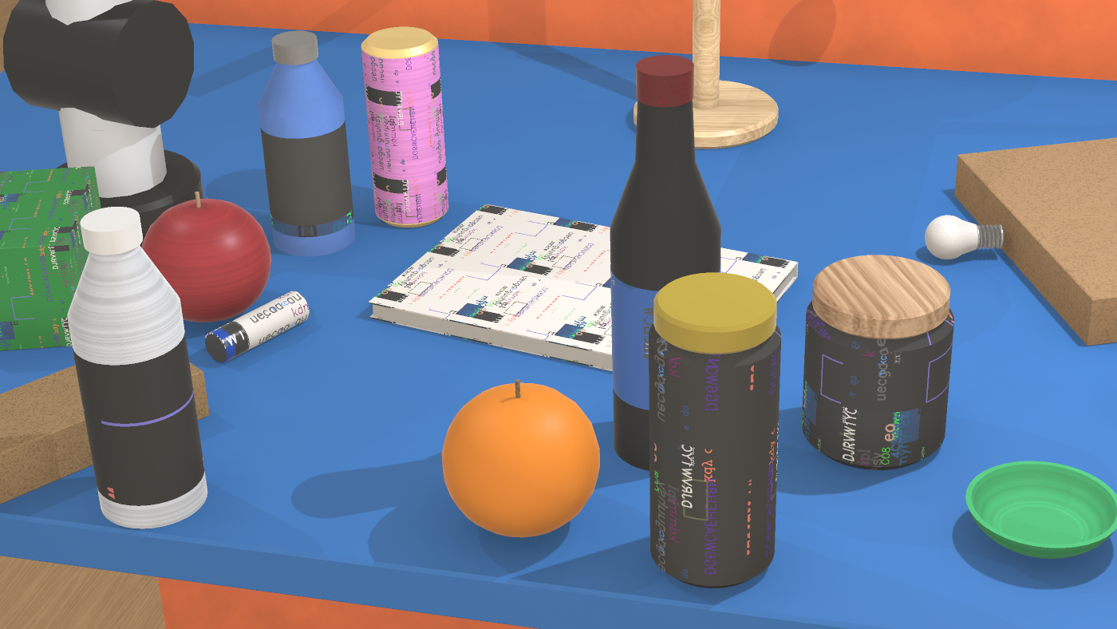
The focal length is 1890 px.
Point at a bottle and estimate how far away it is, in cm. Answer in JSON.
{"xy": [135, 378], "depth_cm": 98.1}
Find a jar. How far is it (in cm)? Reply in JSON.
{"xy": [877, 361], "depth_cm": 101.4}
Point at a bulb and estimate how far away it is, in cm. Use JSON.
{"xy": [960, 237], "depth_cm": 125.7}
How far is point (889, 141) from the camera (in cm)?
145.1
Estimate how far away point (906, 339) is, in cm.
101.3
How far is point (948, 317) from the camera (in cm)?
103.5
